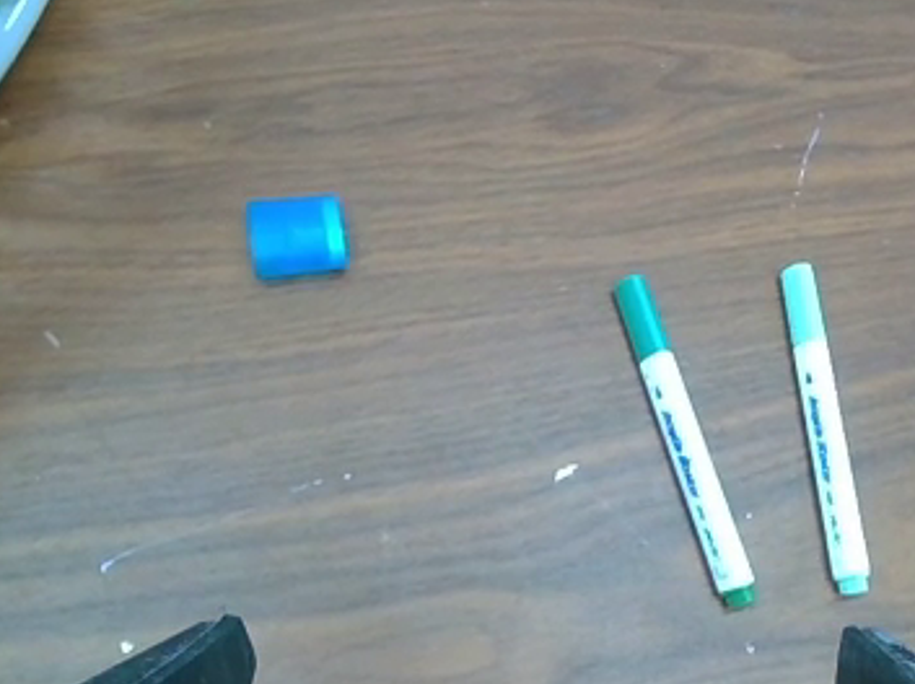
Suppose each object is pasted where the other one was. Is the small green cap seen at (633,294) now to the left or right of the blue cap seen at (299,231)? Return JSON.

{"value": "left"}

In this frame rotated by 180 degrees, is the blue cap seen at (299,231) to the left or right of the small green cap seen at (633,294)? Return JSON.

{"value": "right"}

